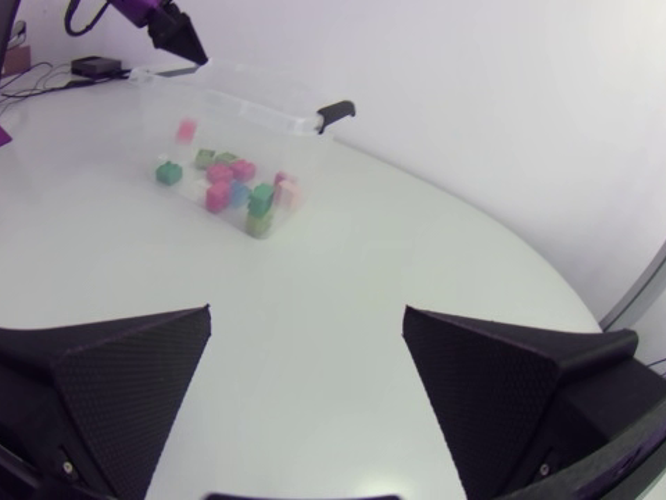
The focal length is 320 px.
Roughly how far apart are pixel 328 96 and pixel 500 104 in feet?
1.375

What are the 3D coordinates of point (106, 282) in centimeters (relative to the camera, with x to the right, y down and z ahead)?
(-24.5, 3.9, 27.8)

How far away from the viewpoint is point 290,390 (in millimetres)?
267

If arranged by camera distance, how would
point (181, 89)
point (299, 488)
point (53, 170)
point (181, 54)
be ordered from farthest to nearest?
point (53, 170) → point (181, 54) → point (181, 89) → point (299, 488)

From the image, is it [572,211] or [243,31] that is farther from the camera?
[243,31]

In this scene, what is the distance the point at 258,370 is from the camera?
0.273 meters

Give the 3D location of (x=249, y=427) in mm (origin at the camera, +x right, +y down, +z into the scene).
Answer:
(-67, 150, 229)

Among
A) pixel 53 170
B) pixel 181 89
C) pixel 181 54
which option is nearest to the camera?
pixel 181 89

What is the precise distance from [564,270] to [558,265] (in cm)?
2.5

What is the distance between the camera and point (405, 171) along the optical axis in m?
0.749

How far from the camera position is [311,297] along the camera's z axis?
0.359 metres

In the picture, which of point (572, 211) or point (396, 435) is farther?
point (572, 211)

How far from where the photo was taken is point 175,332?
75 mm

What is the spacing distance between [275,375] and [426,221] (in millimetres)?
415

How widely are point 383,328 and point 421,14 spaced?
0.634m

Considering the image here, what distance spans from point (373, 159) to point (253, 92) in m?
0.363

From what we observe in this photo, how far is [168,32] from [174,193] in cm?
23.8

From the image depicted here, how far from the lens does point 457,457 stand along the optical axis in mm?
67

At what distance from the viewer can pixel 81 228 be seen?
1.030 feet

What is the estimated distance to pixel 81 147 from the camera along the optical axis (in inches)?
17.31

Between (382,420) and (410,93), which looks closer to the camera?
(382,420)

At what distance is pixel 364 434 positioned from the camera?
9.96 inches

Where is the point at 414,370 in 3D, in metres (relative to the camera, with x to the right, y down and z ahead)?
(0.090, 0.132, 0.323)
